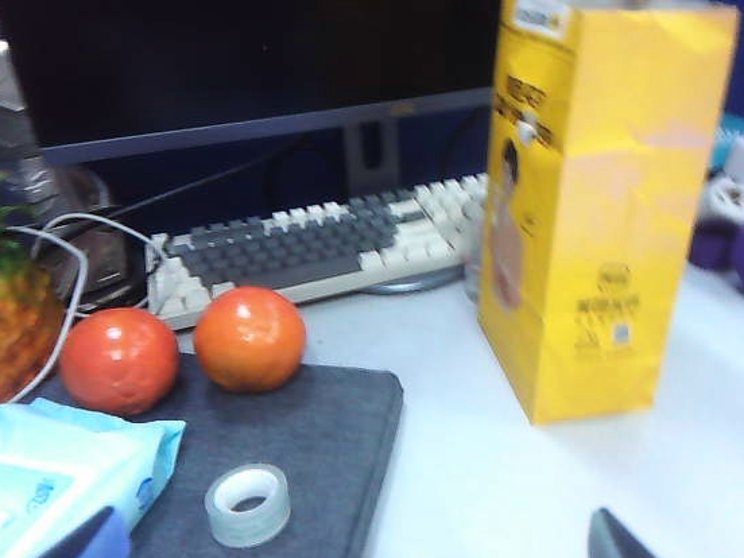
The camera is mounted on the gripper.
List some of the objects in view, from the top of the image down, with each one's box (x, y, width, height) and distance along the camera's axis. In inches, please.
white and gray keyboard: [147, 174, 340, 156], 24.5 in
white cable: [8, 226, 80, 177], 17.8 in
red-orange round fruit: [193, 286, 113, 106], 16.6 in
red-orange round fruit: [59, 307, 120, 108], 16.3 in
clear tape roll: [205, 464, 86, 85], 13.3 in

